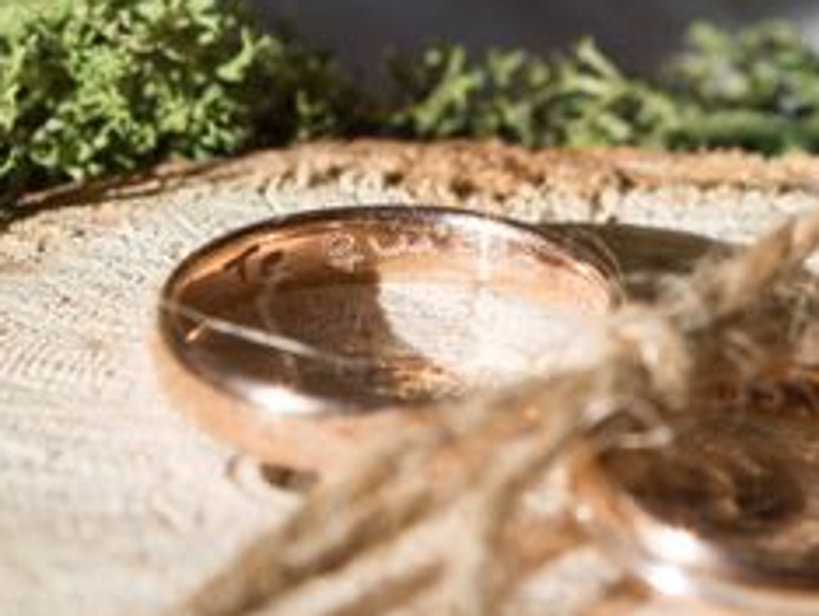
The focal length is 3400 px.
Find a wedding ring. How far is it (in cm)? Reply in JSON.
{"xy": [362, 323], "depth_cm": 16.6}
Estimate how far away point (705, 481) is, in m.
0.155
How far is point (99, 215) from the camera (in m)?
0.174
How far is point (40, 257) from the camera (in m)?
0.169
